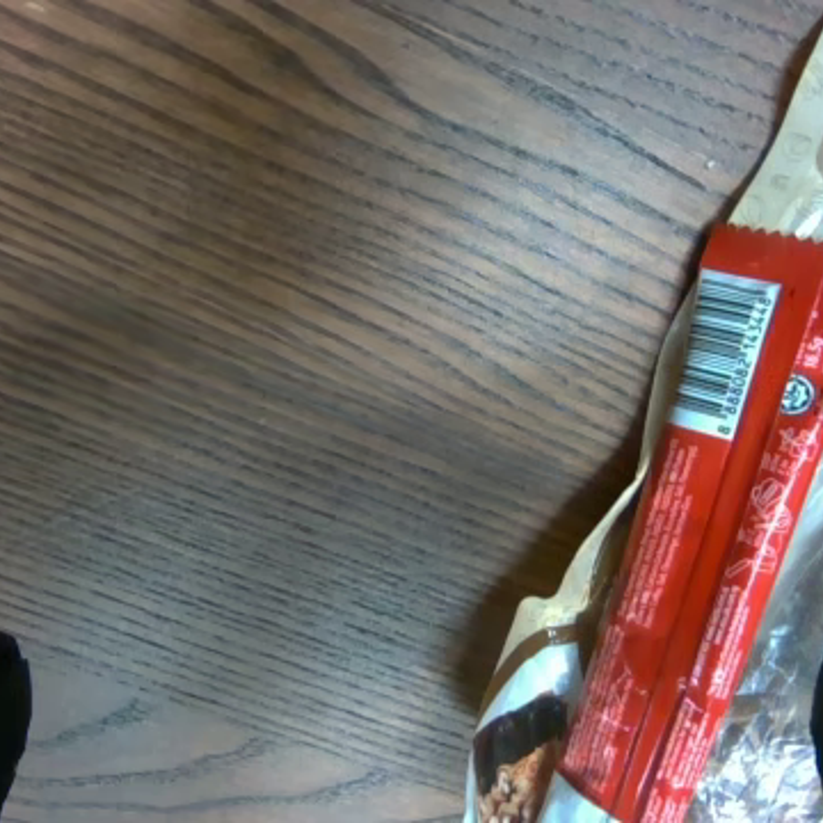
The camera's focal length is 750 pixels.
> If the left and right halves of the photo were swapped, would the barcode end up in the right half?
No.
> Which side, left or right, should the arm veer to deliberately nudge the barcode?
Right.
